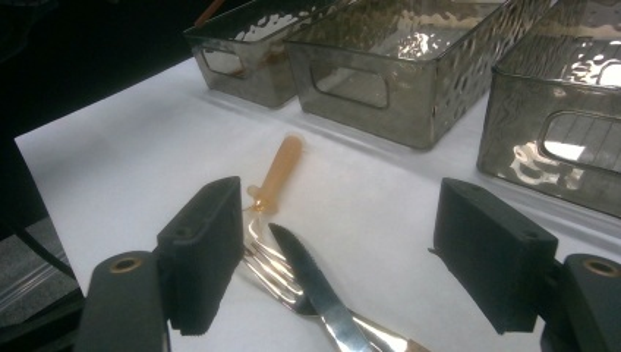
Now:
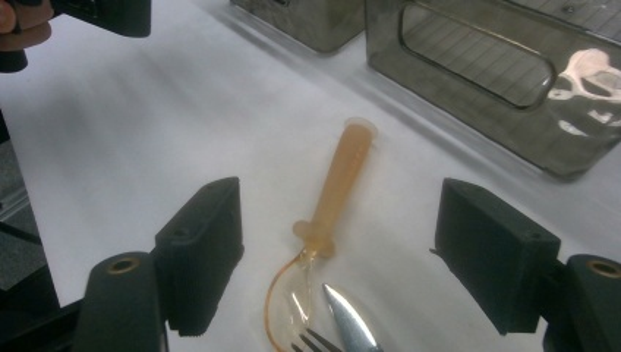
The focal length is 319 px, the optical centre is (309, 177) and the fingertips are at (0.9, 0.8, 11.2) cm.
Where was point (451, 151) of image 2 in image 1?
[355, 147]
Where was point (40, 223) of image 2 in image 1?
[60, 233]
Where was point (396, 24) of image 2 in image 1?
[309, 76]
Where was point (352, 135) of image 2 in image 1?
[287, 142]
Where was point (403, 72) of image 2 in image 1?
[323, 108]
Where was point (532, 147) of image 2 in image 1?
[397, 133]
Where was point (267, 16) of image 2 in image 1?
[233, 89]
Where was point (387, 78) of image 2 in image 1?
[315, 115]
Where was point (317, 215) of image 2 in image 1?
[264, 184]
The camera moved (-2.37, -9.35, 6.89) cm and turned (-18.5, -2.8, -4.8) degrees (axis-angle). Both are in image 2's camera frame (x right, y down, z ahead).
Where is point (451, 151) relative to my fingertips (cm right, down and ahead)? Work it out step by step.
Match in image 1: (355, 147)
Lens distortion: small
Corrected for the turn = (355, 147) rotated by (18.5, 2.8, 4.8) degrees = (383, 40)
Shift in y = 40 − 151 = -111 px
Pixels from centre = 40 − 177 = -137 px
Depth = (focal length × move down − pixels from centre × move ahead) / shift = (319 × (-9.35) − (-137) × 6.89) / (-111) = (-2982.65 − (-943.93)) / (-111) = -2038.72 / (-111) = 18.4 cm
Right of the camera = (x − centre x) × depth / focal length = (451 − 309) × 18.4 / 319 = 8.2 cm
Down from the camera = (y − centre y) × depth / focal length = (151 − 177) × 18.4 / 319 = -1.5 cm
Offset = (right, down, depth) − fingertips = (8.2, -1.5, 18.4) − (0.9, 0.8, 11.2) = (7.3, -2.3, 7.2) cm
Between the fingers? no
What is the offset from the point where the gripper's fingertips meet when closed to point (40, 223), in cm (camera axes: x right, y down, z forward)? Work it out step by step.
Match in image 1: (60, 233)
Lens distortion: small
Corrected for the turn = (60, 233) rotated by (18.5, 2.8, 4.8) degrees = (83, 109)
Shift in y = 109 − 223 = -114 px
Pixels from centre = 109 − 177 = -68 px
Depth = (focal length × move down − pixels from centre × move ahead) / shift = (319 × (-9.35) − (-68) × 6.89) / (-114) = (-2982.65 − (-468.52)) / (-114) = -2514.13 / (-114) = 22.1 cm
Right of the camera ≈ -18.9 cm
Down from the camera ≈ 3.2 cm
Offset = (right, down, depth) − fingertips = (-18.9, 3.2, 22.1) − (0.9, 0.8, 11.2) = (-19.8, 2.4, 10.9) cm
Between the fingers? no
